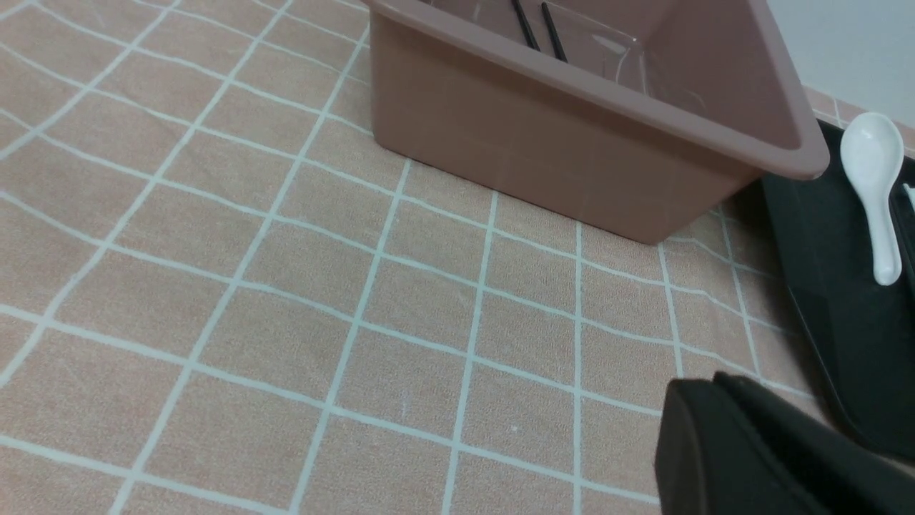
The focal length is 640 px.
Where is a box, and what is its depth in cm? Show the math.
Location: (544, 144)
Edge pixels: (372, 122), (816, 122)
Size in pixels = 816 − 372 = 444 px
Physical size ≈ 20.9 cm
Depth = focal length × physical size ÷ size in pixels = 640 × 20.9 ÷ 444 = 30.1 cm
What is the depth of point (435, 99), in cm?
28.2
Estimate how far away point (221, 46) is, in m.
0.33
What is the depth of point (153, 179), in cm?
26.1
